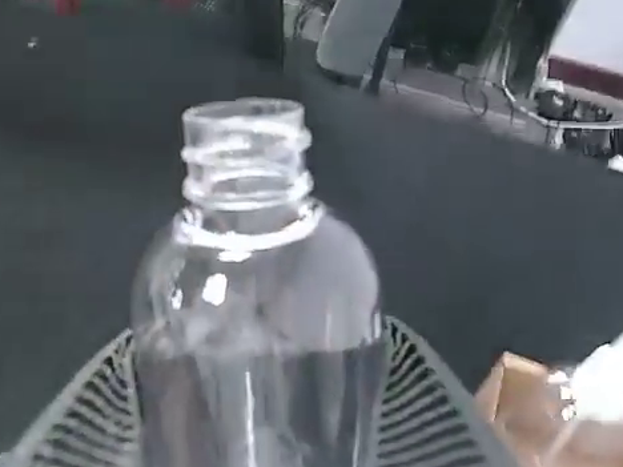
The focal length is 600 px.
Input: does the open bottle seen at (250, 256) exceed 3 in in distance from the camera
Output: yes
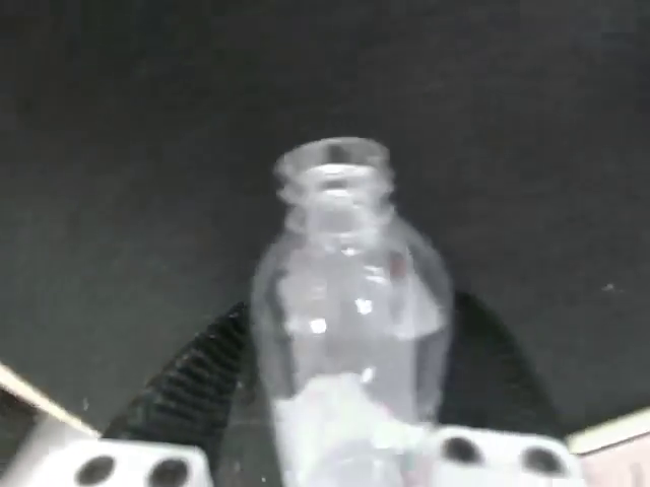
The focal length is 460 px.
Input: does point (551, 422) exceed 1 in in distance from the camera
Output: yes
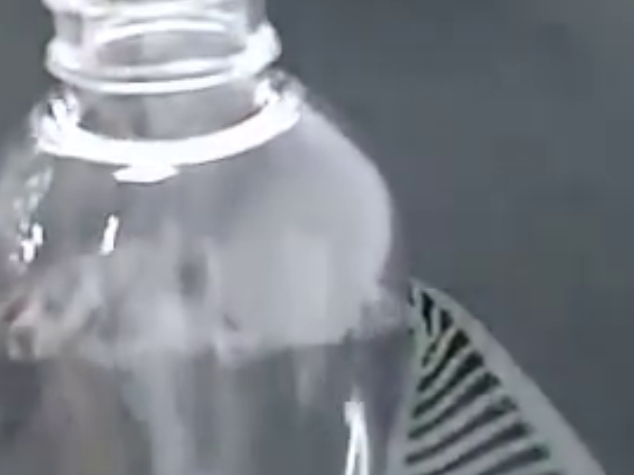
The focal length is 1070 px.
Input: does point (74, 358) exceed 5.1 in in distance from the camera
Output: no
